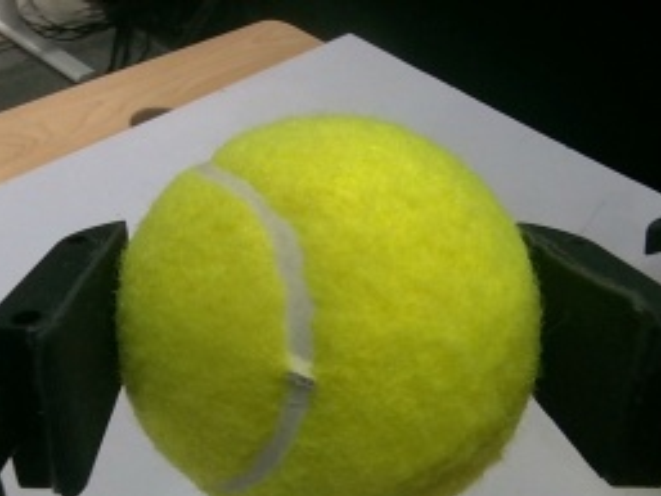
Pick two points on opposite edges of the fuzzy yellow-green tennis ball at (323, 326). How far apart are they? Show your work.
Real size ≈ 6.6 cm
Edge pixels: (119, 326), (538, 326)
Size in the image = 538 - 119 = 419 px
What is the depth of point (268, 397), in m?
0.08
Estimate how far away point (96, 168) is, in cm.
38.3
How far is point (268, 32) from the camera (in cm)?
61.6
